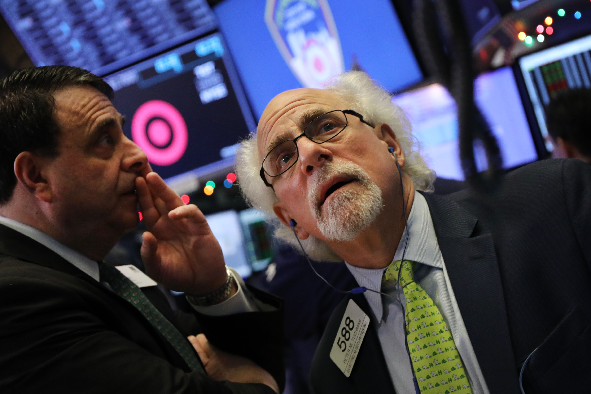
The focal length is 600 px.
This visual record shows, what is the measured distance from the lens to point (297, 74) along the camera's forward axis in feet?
9.51

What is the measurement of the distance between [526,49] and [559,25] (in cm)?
16

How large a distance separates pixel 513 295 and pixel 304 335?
4.33 ft

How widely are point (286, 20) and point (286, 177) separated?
4.64ft

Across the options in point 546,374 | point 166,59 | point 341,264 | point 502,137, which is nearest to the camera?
point 546,374

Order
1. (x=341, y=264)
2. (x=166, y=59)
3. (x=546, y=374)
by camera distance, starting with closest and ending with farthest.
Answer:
(x=546, y=374) < (x=341, y=264) < (x=166, y=59)

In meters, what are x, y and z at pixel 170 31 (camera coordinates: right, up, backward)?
(-0.66, 0.88, -3.17)

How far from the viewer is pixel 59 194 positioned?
4.57ft

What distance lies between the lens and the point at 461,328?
139 cm

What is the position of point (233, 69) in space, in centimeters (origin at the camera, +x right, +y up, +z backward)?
(-33, 67, -316)

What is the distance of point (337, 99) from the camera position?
175 cm

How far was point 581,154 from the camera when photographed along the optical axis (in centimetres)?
239

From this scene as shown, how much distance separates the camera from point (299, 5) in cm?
279

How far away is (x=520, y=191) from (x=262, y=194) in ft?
2.66

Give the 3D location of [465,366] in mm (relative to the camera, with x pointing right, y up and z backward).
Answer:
(387, -386, -1379)

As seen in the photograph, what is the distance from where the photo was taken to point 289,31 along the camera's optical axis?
2.87 meters

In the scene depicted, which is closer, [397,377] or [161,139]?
[397,377]

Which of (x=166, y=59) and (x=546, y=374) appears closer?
(x=546, y=374)

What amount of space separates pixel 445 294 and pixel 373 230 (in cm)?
24

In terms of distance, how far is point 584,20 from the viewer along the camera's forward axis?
2448 mm

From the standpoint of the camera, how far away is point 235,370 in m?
1.53

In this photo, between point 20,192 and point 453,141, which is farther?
point 453,141

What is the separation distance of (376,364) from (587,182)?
0.67 m
